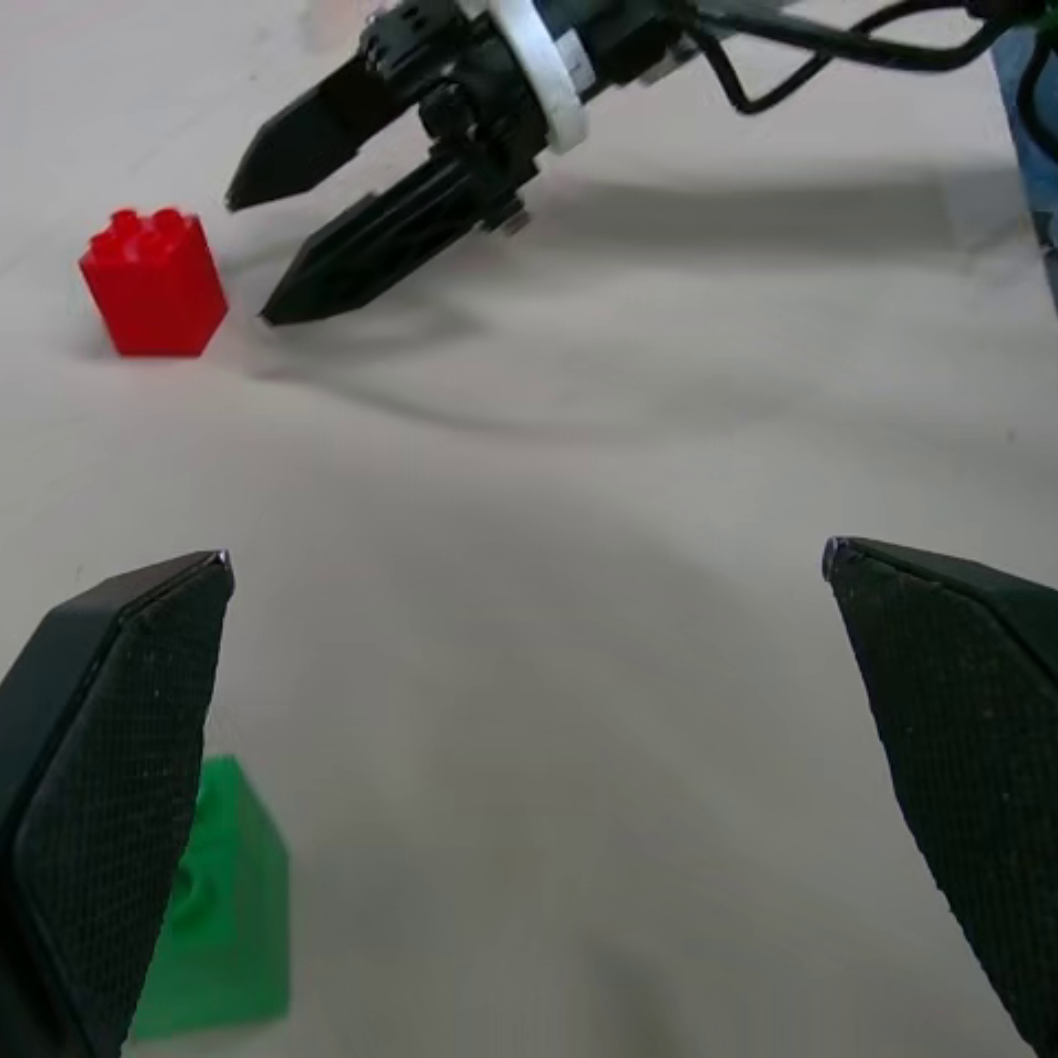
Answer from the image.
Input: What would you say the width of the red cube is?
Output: 0.040 meters
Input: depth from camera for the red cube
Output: 0.267 meters
